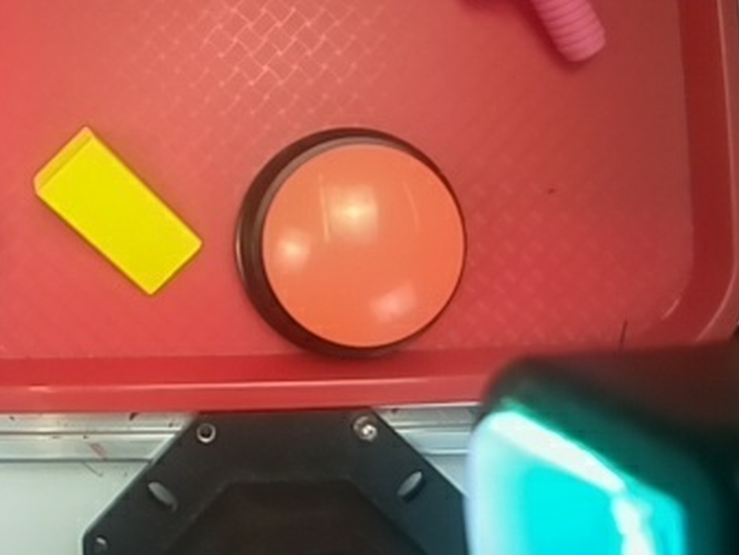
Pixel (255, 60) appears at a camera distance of 280 millimeters.
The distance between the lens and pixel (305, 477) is 279 millimeters.
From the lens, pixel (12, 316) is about 263 millimeters away.
